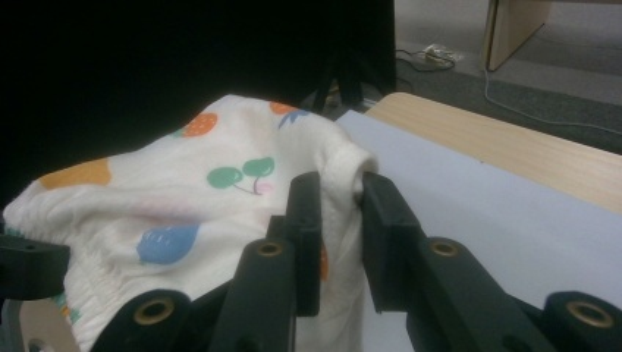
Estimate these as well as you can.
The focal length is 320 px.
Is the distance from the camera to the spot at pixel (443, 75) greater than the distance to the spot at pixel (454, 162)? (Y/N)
Y

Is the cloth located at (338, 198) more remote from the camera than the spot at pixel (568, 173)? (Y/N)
N

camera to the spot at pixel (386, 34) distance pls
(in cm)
Close to 124.7 cm.

